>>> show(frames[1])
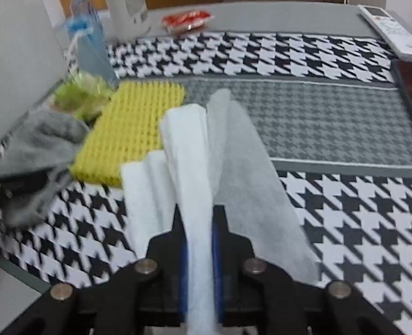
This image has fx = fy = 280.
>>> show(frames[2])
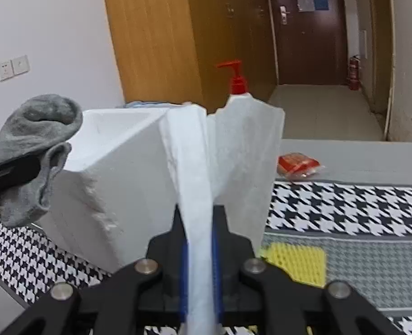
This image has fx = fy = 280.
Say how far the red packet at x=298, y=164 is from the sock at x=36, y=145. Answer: 394 millimeters
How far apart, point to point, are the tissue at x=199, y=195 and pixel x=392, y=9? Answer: 2162 millimeters
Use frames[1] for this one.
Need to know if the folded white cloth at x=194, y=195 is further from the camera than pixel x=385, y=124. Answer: no
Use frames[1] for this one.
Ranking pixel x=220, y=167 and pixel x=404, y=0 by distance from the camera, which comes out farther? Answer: pixel x=404, y=0
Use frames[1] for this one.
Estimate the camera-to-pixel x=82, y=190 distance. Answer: 201 millimeters
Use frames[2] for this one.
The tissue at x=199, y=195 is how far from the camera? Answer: 112 millimeters
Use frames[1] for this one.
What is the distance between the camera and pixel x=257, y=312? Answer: 68 millimeters
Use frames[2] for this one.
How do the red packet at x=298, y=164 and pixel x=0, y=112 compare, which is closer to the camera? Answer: the red packet at x=298, y=164
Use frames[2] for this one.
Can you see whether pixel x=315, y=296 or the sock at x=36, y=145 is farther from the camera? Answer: the sock at x=36, y=145
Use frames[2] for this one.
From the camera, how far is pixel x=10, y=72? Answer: 1011 millimeters
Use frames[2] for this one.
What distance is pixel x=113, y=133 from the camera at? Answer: 417 millimeters
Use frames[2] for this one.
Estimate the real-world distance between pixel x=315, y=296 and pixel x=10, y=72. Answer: 1417 millimeters
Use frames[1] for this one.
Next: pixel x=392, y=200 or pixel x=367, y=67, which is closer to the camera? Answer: pixel x=392, y=200
